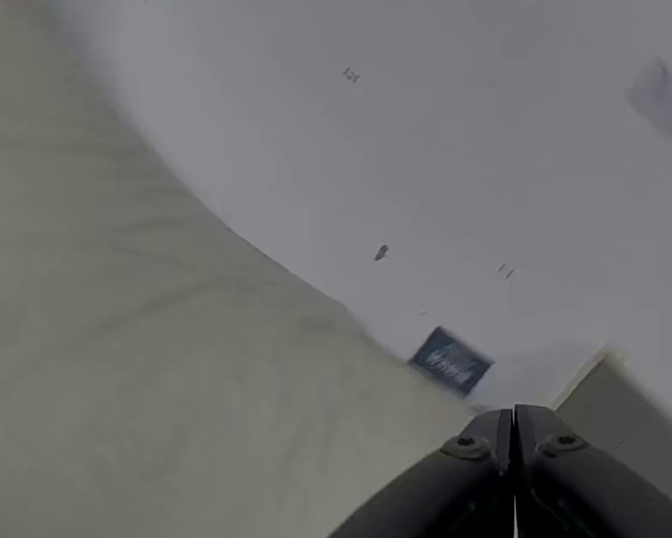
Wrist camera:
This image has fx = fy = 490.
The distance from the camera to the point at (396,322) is 120.9 centimeters.
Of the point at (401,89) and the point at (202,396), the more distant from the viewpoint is the point at (401,89).
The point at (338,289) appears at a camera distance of 121.7 centimeters.
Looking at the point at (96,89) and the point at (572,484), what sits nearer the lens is the point at (572,484).
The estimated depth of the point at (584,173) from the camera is 106.8 centimeters.
